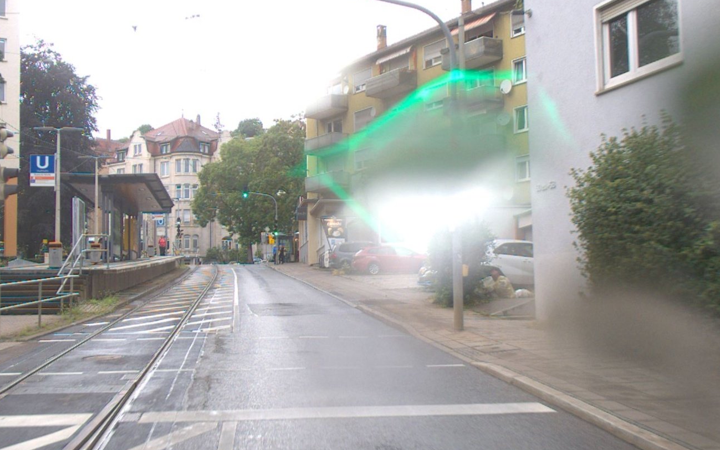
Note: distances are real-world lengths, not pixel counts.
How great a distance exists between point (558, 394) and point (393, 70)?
53.1 meters

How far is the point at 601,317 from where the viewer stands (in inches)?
515

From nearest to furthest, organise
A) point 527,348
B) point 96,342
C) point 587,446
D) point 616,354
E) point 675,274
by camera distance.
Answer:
point 587,446 → point 675,274 → point 616,354 → point 527,348 → point 96,342

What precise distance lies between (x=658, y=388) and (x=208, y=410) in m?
4.45

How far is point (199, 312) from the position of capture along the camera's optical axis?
20.6 meters

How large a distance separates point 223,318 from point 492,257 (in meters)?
8.26

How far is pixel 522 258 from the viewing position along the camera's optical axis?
24.4 m

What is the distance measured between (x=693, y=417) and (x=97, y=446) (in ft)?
15.9

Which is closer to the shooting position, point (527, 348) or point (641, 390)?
point (641, 390)

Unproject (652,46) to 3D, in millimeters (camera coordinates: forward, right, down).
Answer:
(18347, 5915, -3444)

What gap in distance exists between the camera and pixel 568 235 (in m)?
16.4

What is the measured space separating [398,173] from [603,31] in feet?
152

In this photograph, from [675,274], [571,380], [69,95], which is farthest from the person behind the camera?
[69,95]

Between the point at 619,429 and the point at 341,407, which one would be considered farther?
the point at 341,407

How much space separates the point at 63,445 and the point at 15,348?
23.8ft

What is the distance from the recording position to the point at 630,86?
48.4ft

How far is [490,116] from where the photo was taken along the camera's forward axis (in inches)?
2189

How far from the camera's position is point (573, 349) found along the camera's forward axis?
481 inches

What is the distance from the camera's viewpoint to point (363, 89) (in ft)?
216

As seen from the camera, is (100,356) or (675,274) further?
(100,356)

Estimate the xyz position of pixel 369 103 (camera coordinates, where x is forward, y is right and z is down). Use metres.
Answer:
(65.06, 0.70, -8.38)

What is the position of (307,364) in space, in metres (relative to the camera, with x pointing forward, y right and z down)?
(11.45, -0.68, 1.71)

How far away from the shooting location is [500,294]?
868 inches
